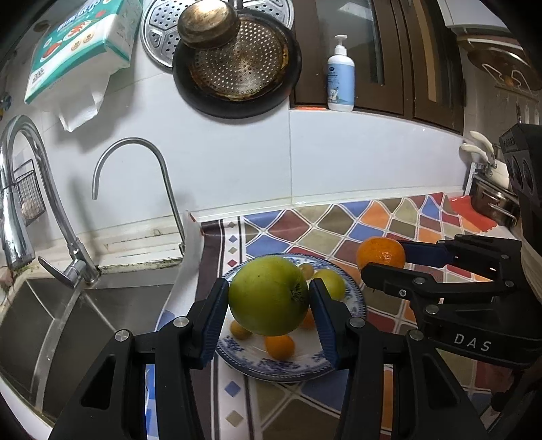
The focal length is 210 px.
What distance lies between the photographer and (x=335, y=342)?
0.07 metres

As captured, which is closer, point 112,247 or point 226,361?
point 226,361

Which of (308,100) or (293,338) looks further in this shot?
(308,100)

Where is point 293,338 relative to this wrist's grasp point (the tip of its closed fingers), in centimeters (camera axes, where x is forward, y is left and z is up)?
(9.9, -3.1, -9.9)

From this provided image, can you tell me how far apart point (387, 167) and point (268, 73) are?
36.2cm

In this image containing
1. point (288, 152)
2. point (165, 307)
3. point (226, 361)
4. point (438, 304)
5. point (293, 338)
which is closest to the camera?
point (438, 304)

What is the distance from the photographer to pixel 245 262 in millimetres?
347

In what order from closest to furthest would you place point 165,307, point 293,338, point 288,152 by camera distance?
point 293,338 < point 165,307 < point 288,152

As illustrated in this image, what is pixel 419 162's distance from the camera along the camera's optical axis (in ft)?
1.50

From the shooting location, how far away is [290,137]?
381 millimetres

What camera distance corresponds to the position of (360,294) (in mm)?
267

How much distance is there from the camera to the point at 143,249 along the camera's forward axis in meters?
0.42

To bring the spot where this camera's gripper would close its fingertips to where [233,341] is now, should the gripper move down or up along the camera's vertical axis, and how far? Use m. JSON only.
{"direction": "down", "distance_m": 0.101}

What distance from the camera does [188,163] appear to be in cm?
37.1

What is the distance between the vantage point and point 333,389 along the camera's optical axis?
168 millimetres

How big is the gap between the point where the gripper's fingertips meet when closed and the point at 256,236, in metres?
0.31

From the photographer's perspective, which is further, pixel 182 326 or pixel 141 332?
pixel 141 332

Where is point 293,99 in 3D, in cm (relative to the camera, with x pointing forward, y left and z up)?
(40.0, -5.7, 29.3)

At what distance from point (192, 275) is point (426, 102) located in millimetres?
796

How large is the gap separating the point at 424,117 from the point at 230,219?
0.67 meters

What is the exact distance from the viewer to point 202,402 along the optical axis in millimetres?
161

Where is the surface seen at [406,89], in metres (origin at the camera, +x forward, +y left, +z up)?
(0.400, -0.402, 0.411)

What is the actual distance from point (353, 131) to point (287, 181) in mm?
187

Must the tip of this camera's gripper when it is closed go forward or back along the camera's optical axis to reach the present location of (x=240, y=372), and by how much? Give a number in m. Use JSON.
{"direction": "forward", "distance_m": 0.065}

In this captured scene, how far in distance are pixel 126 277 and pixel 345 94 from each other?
60.7 centimetres

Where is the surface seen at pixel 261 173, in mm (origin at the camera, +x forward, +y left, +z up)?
(411, 14, 115)

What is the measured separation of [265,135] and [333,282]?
29.1 cm
